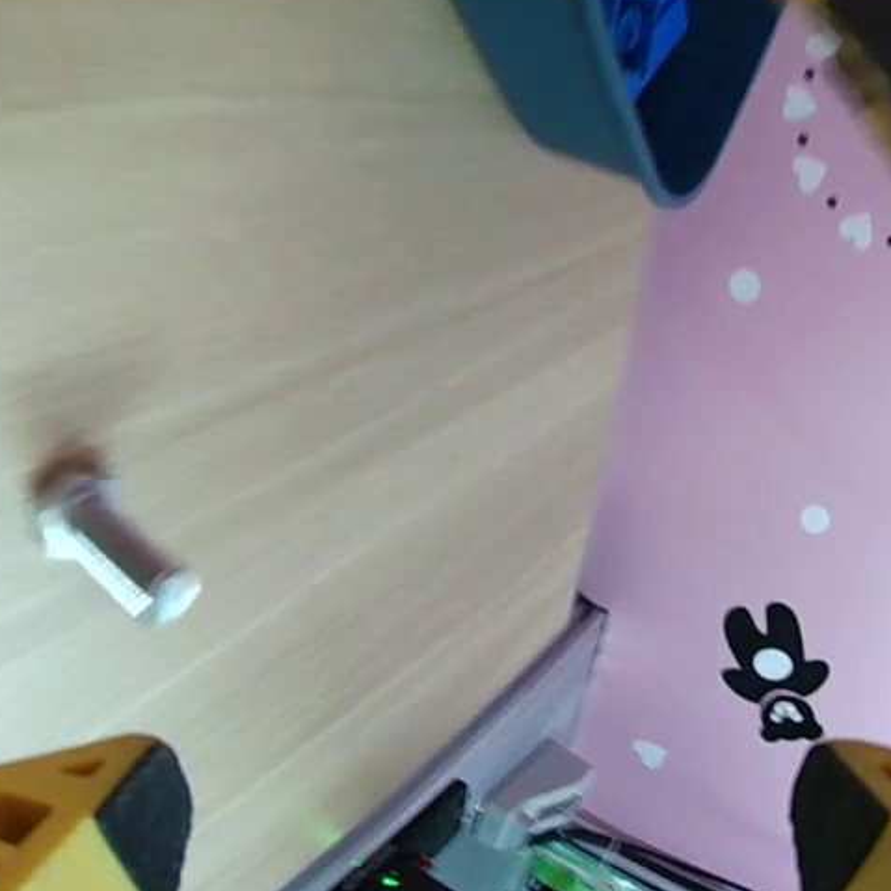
Operator check: the bolt at <118, 553> left or right of TCP? Tell me briefly.
Looks like left.
Give the along-axis distance from the fingertip plane to the bolt at <118, 553>. Use centimeters. Tell me briefly.
About 7.2 centimetres along the axis.
